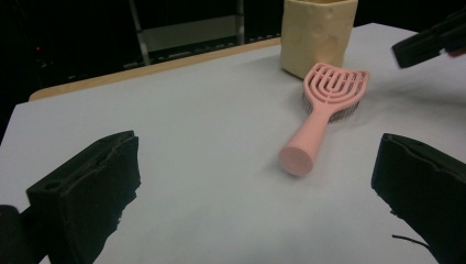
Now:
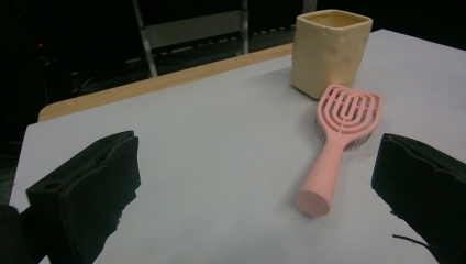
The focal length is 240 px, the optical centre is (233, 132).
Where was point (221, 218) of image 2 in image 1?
[205, 180]
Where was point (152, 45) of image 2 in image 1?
[149, 48]
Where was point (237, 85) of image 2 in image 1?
[228, 69]
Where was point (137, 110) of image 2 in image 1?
[128, 91]
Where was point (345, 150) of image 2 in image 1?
[332, 120]
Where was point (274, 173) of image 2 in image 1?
[260, 141]
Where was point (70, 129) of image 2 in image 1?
[60, 107]
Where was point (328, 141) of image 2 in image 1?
[314, 110]
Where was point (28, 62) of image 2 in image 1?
[24, 62]
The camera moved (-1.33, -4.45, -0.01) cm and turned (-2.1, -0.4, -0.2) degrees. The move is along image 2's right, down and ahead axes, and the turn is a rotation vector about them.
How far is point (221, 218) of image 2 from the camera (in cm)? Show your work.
Match in image 1: (205, 180)
Lens distortion: small
With the camera's turn undone = (205, 180) rotated by (2.1, 0.4, 0.2) degrees = (207, 171)
Shift in y = 171 − 218 = -47 px
Pixels from centre = 171 − 132 = 39 px
Depth = (focal length × move down − pixels from centre × move ahead) / shift = (240 × (-4.45) − 39 × (-0.01)) / (-47) = (-1068 − (-0.39)) / (-47) = -1067.61 / (-47) = 22.7 cm
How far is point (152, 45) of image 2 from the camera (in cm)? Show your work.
Match in image 1: (149, 48)
Lens distortion: small
With the camera's turn undone = (149, 48) rotated by (2.1, 0.4, 0.2) degrees = (150, 38)
Shift in y = 38 − 45 = -7 px, too small to triangulate
Depth ≈ 165.1 cm
